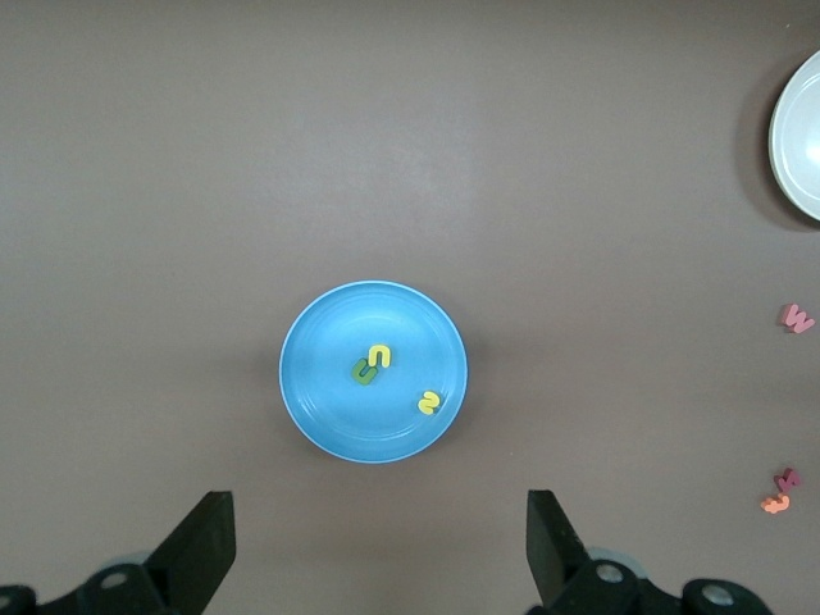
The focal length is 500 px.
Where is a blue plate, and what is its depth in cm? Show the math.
Position in the image: (363, 419)
Opposite edges: (279, 372), (467, 372)
Span in the image = 467 - 279 = 188 px
True span ≈ 20.0 cm
Depth = focal length * true span / span in the image = 500 * 20.0 / 188 = 53.2 cm
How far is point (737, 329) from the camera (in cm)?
56.7
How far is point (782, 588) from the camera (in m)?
0.613
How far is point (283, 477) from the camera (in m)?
0.559
